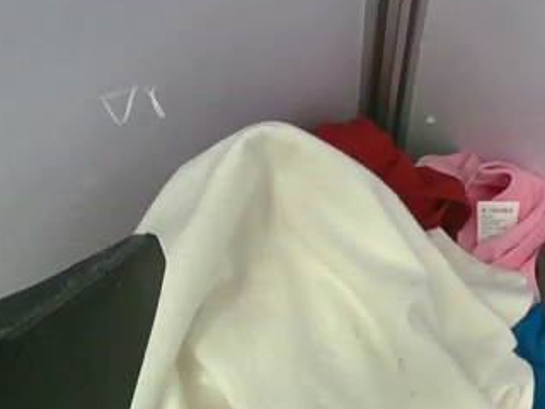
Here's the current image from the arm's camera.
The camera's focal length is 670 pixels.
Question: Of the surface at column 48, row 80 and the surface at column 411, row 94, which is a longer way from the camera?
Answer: surface at column 411, row 94

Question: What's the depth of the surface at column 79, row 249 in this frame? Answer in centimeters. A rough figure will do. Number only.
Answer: 36

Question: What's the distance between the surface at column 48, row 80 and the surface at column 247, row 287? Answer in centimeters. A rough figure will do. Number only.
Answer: 11

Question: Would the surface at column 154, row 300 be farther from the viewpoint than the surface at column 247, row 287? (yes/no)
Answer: No.

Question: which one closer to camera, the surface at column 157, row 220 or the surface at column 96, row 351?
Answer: surface at column 96, row 351

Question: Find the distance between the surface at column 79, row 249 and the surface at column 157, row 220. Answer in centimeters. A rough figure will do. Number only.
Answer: 9

